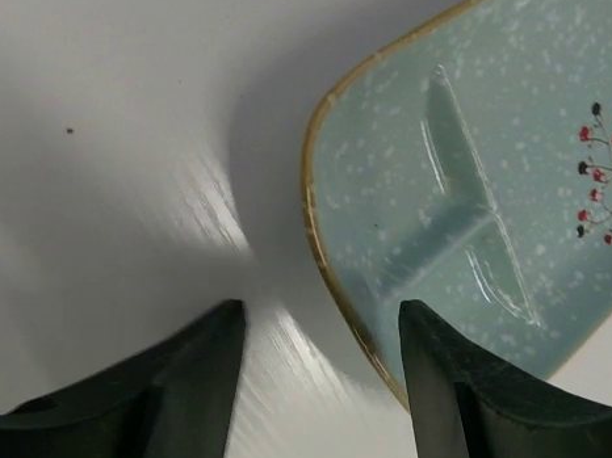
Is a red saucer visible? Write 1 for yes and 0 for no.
0
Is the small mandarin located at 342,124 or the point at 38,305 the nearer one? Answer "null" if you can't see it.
null
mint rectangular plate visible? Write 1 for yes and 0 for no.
1
